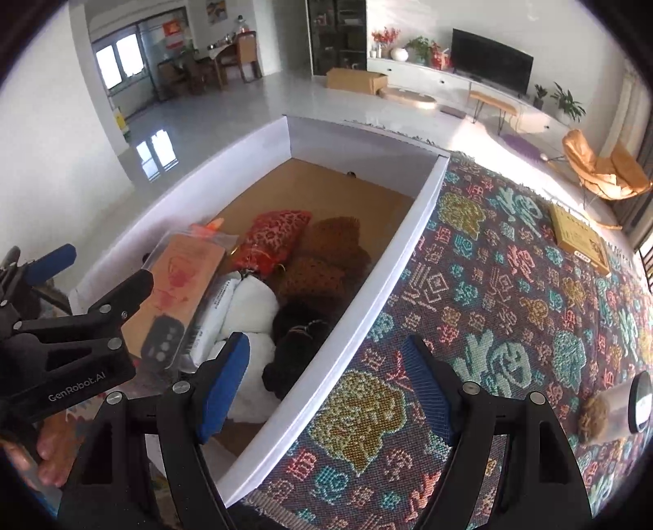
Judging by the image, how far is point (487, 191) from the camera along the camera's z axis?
1.352ft

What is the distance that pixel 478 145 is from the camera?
153.8 cm

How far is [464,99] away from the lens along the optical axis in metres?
1.838

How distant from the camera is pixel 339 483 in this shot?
0.599 feet

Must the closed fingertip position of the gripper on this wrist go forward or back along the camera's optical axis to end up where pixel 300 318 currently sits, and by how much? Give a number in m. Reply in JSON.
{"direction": "forward", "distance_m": 0.112}

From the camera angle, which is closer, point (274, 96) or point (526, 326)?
point (526, 326)

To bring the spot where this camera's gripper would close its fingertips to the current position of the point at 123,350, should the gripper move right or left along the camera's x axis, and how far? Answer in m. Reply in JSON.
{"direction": "left", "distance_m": 0.086}

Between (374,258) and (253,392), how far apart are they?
0.725ft

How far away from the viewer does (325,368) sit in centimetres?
16.0

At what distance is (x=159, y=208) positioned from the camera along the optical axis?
28.3 cm

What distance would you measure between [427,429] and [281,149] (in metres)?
0.500

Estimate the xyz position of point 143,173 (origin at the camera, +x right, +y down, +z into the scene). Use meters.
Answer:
(-1.641, -0.891, 1.745)

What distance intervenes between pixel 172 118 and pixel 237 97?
0.963m

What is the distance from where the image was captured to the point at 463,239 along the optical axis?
1.126 feet

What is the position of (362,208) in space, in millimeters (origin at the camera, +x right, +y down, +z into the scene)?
(61, -97, 383)

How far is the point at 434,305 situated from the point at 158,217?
38.1 cm

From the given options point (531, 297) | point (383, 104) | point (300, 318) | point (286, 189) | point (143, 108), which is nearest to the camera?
point (300, 318)

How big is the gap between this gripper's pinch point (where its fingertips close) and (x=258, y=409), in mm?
124

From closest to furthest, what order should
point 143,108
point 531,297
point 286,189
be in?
point 531,297, point 286,189, point 143,108

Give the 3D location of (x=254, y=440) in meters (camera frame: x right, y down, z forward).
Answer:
(-0.044, 0.110, 0.132)

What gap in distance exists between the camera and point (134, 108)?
2.718m

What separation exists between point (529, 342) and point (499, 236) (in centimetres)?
18.4

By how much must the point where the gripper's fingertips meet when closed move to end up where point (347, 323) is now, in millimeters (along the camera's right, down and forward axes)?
(16, 2, 47)

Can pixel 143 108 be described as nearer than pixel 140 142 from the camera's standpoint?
No

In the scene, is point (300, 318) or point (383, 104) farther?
point (383, 104)

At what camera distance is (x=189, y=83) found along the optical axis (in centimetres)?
290.7

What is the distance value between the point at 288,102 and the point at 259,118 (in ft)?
1.422
